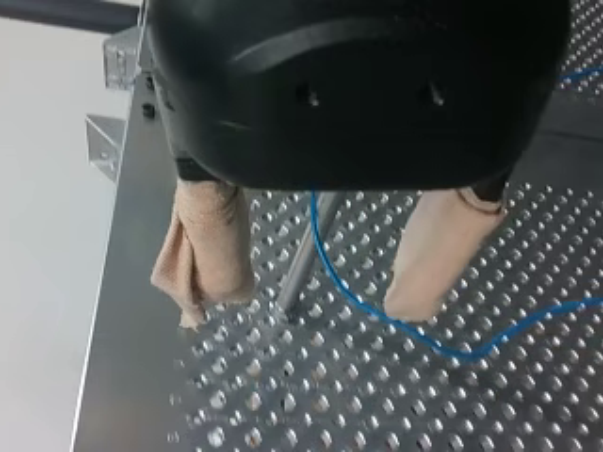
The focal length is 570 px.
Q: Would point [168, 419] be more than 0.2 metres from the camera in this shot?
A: Yes.
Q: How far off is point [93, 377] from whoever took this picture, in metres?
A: 0.312
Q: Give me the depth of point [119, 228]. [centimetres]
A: 37.0
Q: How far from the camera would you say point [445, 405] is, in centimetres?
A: 35.4
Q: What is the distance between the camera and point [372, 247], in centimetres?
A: 41.0
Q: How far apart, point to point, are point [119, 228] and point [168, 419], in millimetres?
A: 128
